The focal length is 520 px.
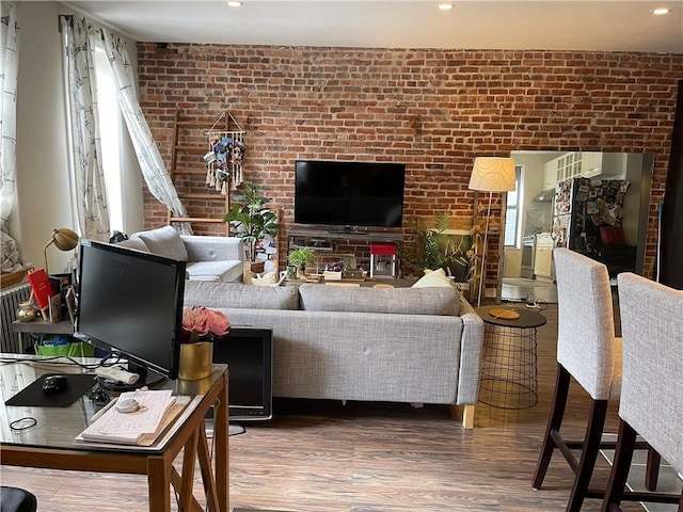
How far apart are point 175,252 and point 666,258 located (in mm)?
5061

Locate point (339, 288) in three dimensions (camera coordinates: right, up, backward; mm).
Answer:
(-9, -176, -2842)

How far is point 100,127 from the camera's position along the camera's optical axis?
201 inches

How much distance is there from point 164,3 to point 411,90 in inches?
104

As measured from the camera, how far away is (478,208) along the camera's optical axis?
5793 millimetres

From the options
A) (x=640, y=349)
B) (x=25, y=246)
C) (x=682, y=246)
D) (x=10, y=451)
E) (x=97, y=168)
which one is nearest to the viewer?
(x=10, y=451)

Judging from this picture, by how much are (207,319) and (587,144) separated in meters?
5.31

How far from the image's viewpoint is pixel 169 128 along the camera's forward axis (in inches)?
232

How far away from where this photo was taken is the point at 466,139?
5.74 m

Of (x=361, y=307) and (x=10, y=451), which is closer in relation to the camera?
(x=10, y=451)

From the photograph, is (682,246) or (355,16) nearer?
(355,16)

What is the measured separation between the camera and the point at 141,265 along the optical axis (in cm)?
153

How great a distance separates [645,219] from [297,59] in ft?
13.6

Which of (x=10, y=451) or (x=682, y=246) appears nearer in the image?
(x=10, y=451)

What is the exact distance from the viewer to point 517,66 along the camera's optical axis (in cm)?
557

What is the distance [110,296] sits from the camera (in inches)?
64.8

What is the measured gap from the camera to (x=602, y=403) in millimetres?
1954

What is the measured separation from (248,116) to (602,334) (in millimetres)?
4751

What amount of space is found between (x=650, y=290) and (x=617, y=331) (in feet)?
11.2

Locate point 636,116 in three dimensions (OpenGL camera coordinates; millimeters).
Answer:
(3168, 1495, -5637)

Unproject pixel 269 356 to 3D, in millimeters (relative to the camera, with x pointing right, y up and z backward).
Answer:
(-366, -513, -2670)

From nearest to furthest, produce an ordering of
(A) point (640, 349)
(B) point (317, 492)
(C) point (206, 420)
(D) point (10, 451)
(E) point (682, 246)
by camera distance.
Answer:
(D) point (10, 451) < (A) point (640, 349) < (B) point (317, 492) < (C) point (206, 420) < (E) point (682, 246)

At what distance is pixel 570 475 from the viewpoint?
2.44 meters
